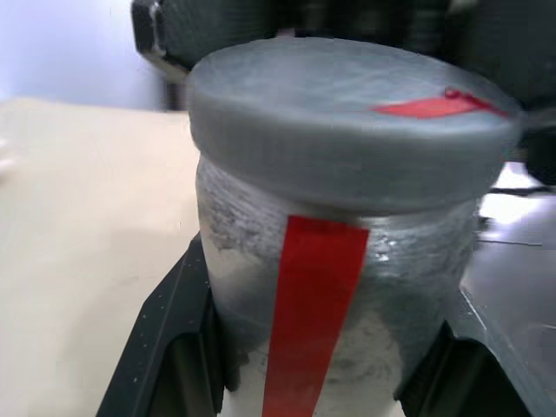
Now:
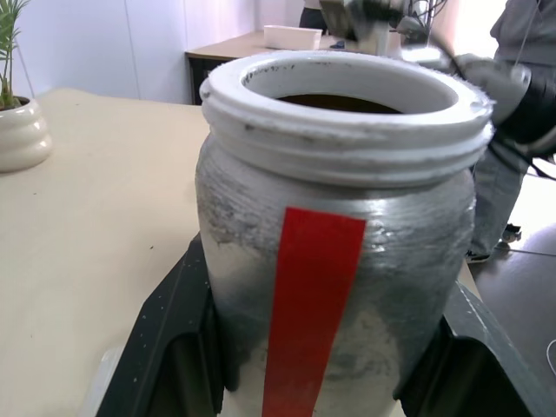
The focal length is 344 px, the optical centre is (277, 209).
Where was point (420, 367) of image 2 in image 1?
on the gripper
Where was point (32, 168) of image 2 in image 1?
out of view
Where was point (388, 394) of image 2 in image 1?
on the gripper
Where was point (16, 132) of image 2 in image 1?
out of view
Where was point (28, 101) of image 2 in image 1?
out of view
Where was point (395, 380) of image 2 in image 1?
on the gripper
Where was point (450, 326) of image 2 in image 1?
on the gripper
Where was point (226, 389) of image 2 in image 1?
on the gripper
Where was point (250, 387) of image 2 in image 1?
on the gripper
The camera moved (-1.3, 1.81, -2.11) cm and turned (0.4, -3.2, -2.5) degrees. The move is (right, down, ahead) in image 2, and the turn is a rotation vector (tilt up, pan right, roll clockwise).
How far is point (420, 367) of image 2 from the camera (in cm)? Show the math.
In image 1: it moves with the camera, so can't triangulate
Estimated depth: about 6.4 cm
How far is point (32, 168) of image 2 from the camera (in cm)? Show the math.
In image 1: out of view, so can't triangulate
Estimated depth: about 47.2 cm
